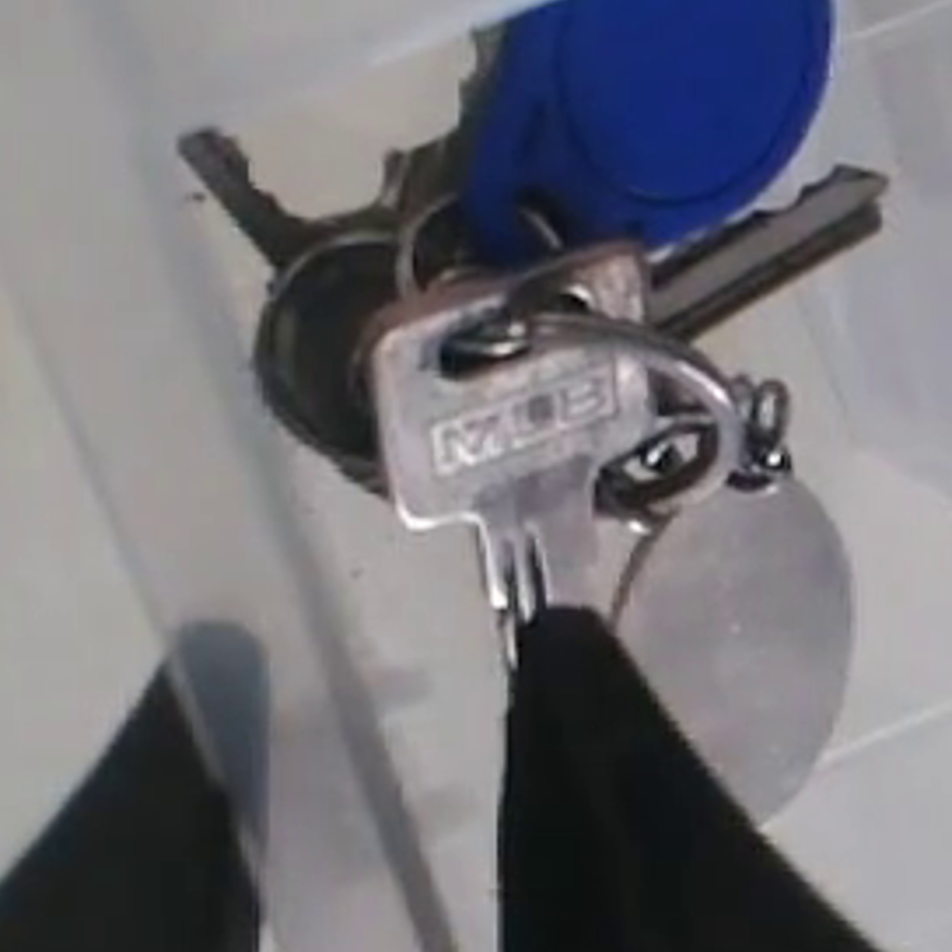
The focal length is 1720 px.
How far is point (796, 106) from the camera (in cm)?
15.1
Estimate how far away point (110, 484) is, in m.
0.30
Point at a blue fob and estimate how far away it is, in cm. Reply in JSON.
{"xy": [659, 92], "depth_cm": 14.6}
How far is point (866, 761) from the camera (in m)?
0.36
